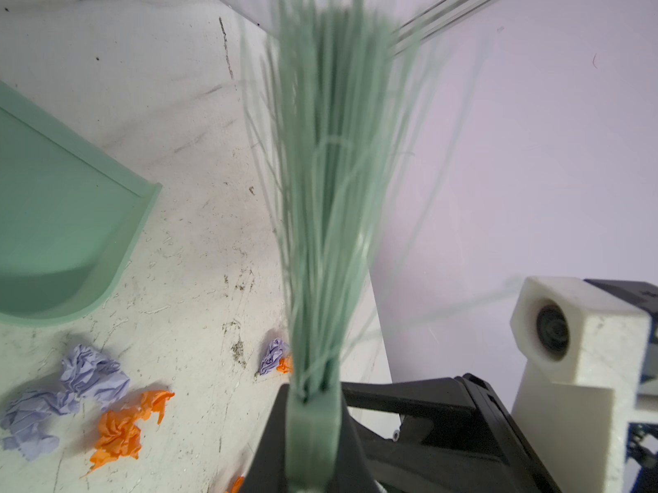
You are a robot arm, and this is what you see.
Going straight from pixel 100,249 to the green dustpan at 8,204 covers 52 millimetres.
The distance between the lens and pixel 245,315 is 292 millimetres.
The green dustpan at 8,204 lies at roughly 154 millimetres from the camera.
